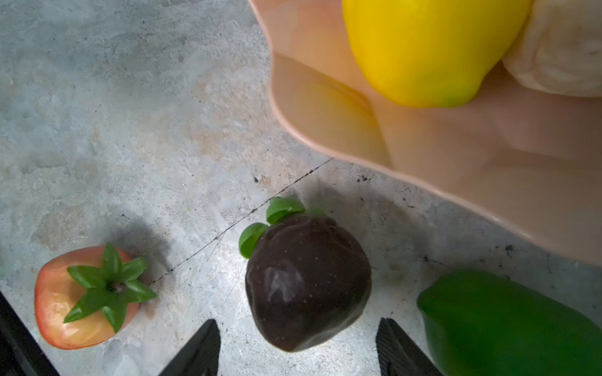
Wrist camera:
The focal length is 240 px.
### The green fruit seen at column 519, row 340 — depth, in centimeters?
approx. 8.8 centimeters

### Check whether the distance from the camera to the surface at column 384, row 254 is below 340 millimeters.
yes

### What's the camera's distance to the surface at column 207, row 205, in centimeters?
approx. 17.0 centimeters

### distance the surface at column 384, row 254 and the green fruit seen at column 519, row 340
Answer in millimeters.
approx. 63 millimeters

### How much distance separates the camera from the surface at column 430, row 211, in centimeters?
approx. 13.8 centimeters

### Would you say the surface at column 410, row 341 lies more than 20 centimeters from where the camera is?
no

